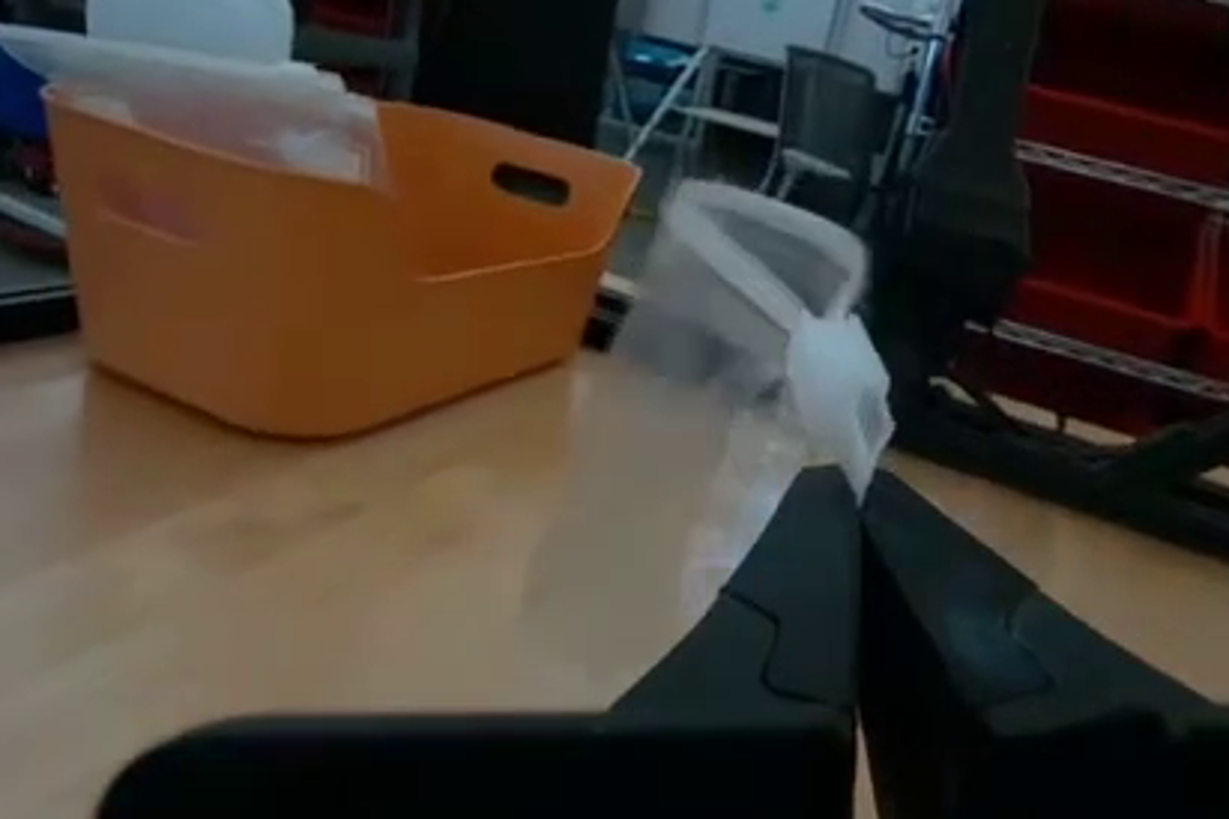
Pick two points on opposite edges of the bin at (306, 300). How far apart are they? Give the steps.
Physical size ≈ 24.7 cm
Edges: (74, 257), (596, 284)
Apparent size = sqrt((596 - 74)^2 + (284 - 257)^2) = 523 px
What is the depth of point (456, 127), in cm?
62.7
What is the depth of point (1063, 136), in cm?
169.8
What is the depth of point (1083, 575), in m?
0.47
